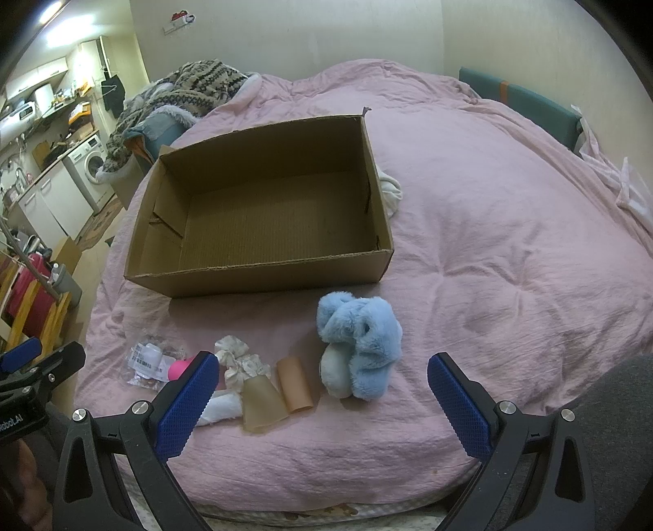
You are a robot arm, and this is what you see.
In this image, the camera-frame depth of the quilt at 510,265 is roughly 10.2 inches.
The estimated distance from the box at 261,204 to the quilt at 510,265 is 13.9 inches.
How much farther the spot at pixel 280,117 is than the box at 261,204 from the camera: 17.1 inches.
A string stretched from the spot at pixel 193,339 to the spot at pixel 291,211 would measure 8.2 inches.
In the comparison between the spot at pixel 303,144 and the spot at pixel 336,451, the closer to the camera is the spot at pixel 336,451.
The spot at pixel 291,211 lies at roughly 13.2 inches from the camera.
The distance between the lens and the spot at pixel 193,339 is 10.2 inches.
